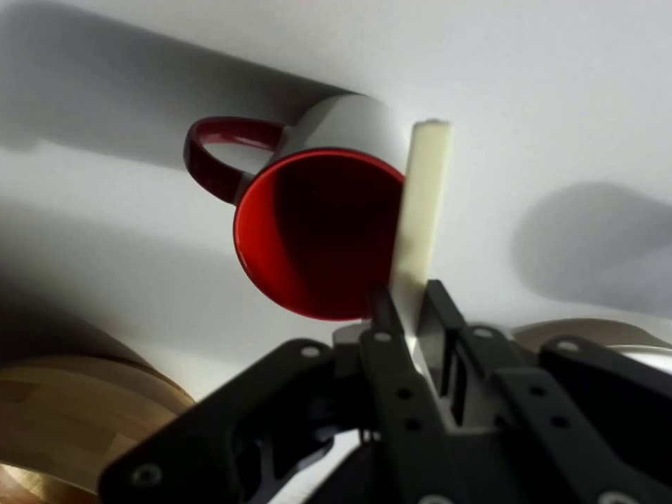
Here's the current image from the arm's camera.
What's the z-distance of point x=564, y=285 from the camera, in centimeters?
around 35.9 cm
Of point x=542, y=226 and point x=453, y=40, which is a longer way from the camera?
point x=542, y=226
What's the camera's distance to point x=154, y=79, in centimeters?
around 31.2 cm
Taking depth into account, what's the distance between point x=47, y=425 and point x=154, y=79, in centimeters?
around 23.4 cm
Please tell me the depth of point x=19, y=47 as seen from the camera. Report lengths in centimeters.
around 31.0 cm
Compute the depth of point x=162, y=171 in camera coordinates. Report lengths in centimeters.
around 34.6 cm
